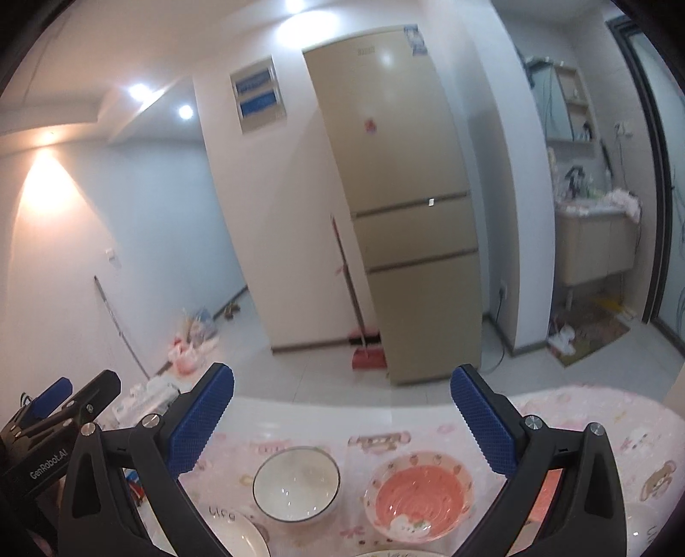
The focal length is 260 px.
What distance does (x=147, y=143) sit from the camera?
2.03 metres

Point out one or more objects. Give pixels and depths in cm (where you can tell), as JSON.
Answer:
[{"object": "worktop", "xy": [600, 411]}, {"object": "white bowl", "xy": [296, 483], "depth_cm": 28.7}, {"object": "pink bowl", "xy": [422, 497], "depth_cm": 22.6}]

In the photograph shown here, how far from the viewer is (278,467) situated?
0.29m

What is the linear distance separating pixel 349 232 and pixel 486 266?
94.8cm

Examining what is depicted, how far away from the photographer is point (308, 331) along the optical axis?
1.90 m

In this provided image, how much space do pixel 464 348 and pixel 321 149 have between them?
136.8 cm

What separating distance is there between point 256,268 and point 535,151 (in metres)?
1.83

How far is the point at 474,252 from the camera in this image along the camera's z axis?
3.367 feet

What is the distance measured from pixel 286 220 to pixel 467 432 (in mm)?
1531

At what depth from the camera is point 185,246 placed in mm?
2658

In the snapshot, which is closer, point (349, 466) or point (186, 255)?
point (349, 466)

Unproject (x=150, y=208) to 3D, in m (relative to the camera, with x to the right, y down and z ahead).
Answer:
(-2.037, -0.852, 2.145)

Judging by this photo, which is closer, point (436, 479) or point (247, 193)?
point (436, 479)

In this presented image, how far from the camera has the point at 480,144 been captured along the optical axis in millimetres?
1162

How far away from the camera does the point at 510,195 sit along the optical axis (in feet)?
3.32

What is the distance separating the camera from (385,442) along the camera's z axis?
353 millimetres

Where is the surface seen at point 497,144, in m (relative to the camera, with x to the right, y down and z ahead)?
(0.747, -0.696, 0.962)

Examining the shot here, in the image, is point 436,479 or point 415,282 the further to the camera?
point 415,282
